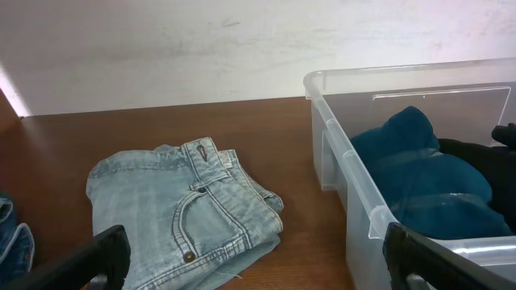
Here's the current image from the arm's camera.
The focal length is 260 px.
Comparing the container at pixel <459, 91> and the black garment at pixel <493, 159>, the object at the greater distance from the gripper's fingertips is the container.
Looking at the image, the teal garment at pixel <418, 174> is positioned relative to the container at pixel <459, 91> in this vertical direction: down.
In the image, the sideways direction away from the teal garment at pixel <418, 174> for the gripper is left.
